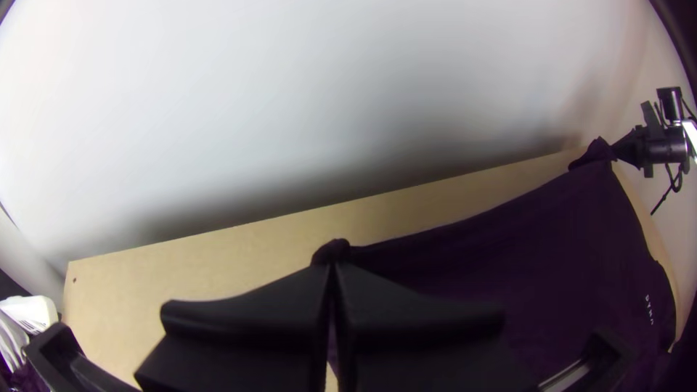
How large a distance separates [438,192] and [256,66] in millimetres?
230

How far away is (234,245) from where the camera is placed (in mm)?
207

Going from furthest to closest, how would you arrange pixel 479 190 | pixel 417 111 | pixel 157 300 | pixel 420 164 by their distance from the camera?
pixel 420 164 > pixel 417 111 > pixel 479 190 > pixel 157 300

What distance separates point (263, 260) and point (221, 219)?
19.0 centimetres

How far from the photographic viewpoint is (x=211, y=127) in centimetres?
25.1

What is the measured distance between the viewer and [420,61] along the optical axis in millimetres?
258

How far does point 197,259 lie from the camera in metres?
0.20

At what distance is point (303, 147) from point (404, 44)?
179 mm

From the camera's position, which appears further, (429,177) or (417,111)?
(429,177)

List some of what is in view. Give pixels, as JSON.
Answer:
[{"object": "t-shirt", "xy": [508, 269]}]

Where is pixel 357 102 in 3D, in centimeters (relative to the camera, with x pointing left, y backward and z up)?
(-3.2, -28.4, 11.8)

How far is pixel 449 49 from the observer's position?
0.25 metres

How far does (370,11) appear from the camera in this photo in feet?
0.65

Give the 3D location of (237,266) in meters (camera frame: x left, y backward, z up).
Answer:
(0.078, -0.195, -0.054)

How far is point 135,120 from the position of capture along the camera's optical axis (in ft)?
0.68

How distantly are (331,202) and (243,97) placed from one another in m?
0.22

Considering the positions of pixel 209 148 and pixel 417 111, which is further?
pixel 417 111

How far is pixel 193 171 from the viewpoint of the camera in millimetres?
283
